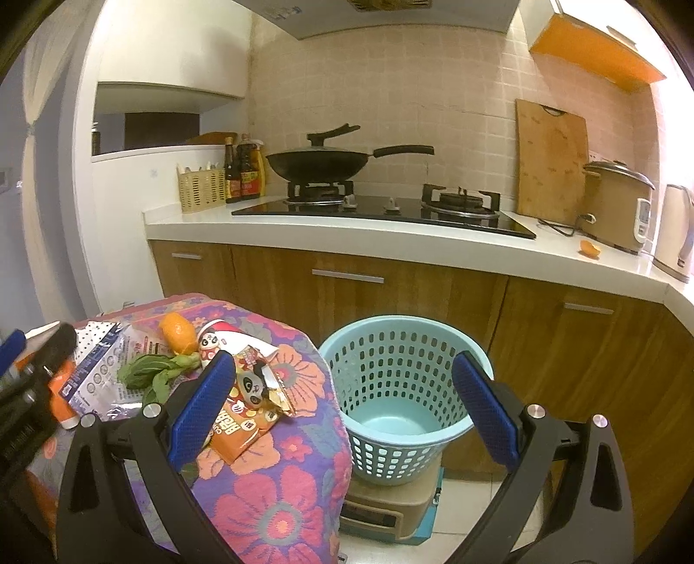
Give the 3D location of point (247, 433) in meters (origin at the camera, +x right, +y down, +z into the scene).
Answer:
(-0.085, 0.132, 0.195)

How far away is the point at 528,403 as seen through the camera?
0.479 m

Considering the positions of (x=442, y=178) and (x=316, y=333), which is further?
(x=442, y=178)

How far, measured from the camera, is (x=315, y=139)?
0.719 metres

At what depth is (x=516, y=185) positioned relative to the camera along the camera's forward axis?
0.789 meters

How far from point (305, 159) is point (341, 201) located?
0.525ft

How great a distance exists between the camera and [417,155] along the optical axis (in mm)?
881

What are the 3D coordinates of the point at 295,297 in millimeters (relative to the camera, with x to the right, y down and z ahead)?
(-111, 33, 580)

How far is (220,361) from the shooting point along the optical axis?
0.098m

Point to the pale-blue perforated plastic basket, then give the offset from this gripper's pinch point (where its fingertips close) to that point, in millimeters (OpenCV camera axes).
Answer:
(406, 390), offset (128, 192, 396)

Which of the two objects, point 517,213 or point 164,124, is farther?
point 164,124

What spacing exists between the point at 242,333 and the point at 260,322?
0.082m

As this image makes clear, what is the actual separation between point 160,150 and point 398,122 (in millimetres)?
857

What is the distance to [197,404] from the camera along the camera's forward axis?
74 mm

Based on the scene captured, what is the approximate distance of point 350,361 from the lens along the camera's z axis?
47.2 centimetres

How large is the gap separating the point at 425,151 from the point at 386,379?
57.4 cm

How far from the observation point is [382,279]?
481 mm

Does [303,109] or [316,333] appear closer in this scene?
[316,333]
